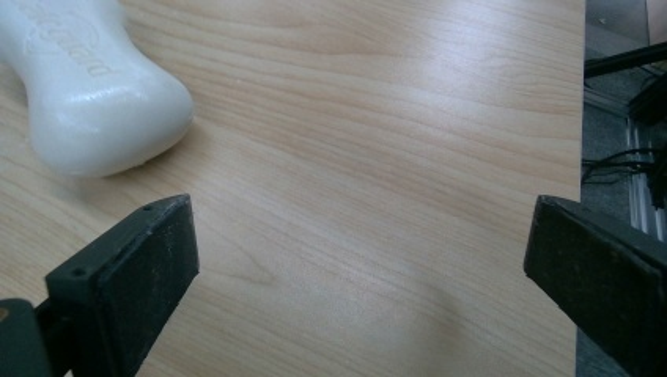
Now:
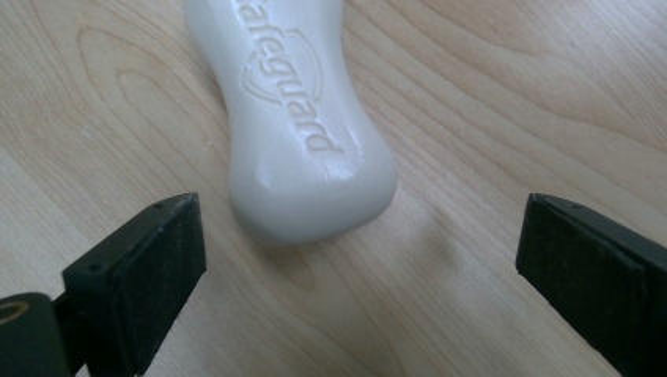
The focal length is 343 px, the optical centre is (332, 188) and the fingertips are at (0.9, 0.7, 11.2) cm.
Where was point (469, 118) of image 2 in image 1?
[261, 71]
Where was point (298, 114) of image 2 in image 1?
[79, 57]
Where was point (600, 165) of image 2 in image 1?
[371, 74]
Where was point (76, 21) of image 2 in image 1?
out of view
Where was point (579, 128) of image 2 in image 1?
[347, 57]
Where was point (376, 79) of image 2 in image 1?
[177, 65]
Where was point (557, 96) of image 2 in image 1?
[323, 44]
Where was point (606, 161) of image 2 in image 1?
[375, 71]
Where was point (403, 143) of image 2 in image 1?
[209, 97]
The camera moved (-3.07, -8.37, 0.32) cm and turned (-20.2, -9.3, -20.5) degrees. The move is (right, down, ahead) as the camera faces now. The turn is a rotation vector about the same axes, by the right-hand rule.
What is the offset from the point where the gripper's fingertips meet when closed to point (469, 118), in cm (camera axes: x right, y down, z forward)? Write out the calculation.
Match in image 1: (261, 71)
Lens distortion: small
With the camera's turn undone = (261, 71) rotated by (20.2, 9.3, 20.5) degrees = (387, -97)
Shift in y = -97 - 118 = -215 px
Pixels from centre = -97 - 188 = -285 px
Depth = (focal length * move down - pixels from centre * move ahead) / shift = (343 * (-8.37) - (-285) * 0.32) / (-215) = (-2870.91 - (-91.2)) / (-215) = -2779.71 / (-215) = 12.9 cm
Right of the camera = (x - centre x) * depth / focal length = (469 - 332) * 12.9 / 343 = 5.2 cm
Down from the camera = (y - centre y) * depth / focal length = (118 - 188) * 12.9 / 343 = -2.6 cm
From the fingertips = (right, down, depth) - fingertips = (5.2, -2.6, 12.9) - (0.9, 0.7, 11.2) = (4.3, -3.3, 1.7) cm
Between the fingers? no
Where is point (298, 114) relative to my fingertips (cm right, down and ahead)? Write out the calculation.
Match in image 1: (79, 57)
Lens distortion: small
With the camera's turn undone = (79, 57) rotated by (20.2, 9.3, 20.5) degrees = (193, -179)
Shift in y = -179 - 114 = -293 px
Pixels from centre = -179 - 188 = -367 px
Depth = (focal length * move down - pixels from centre * move ahead) / shift = (343 * (-8.37) - (-367) * 0.32) / (-293) = (-2870.91 - (-117.44)) / (-293) = -2753.47 / (-293) = 9.4 cm
Right of the camera = (x - centre x) * depth / focal length = (298 - 332) * 9.4 / 343 = -0.9 cm
Down from the camera = (y - centre y) * depth / focal length = (114 - 188) * 9.4 / 343 = -2.0 cm
From the fingertips = (right, down, depth) - fingertips = (-0.9, -2.0, 9.4) - (0.9, 0.7, 11.2) = (-1.8, -2.7, -1.8) cm
Between the fingers? no
